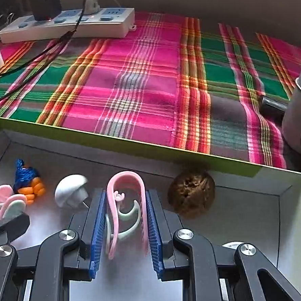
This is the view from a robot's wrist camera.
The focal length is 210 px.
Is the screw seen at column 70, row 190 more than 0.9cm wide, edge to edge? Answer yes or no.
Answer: yes
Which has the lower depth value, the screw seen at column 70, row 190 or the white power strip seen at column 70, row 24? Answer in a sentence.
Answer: It's the screw.
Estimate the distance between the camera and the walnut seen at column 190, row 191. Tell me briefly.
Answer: Roughly 11.2cm from the viewpoint.
